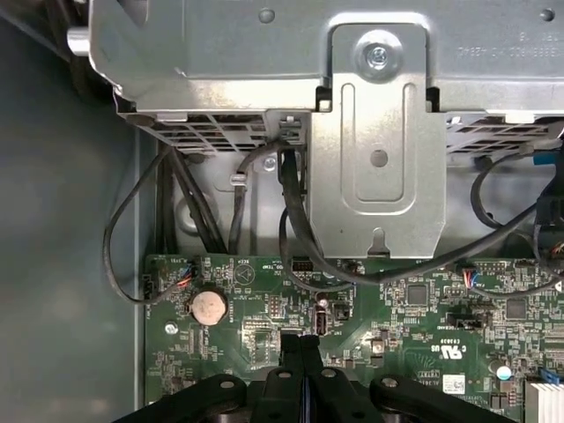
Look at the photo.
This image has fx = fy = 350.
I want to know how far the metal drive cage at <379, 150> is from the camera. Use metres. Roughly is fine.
0.12 metres

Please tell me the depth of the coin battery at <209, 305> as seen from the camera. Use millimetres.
203 millimetres

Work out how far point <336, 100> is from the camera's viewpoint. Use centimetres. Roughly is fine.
13 centimetres

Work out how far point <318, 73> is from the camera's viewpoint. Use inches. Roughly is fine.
5 inches

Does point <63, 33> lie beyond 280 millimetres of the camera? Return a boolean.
false

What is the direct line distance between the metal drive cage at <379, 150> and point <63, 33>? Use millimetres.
117 millimetres

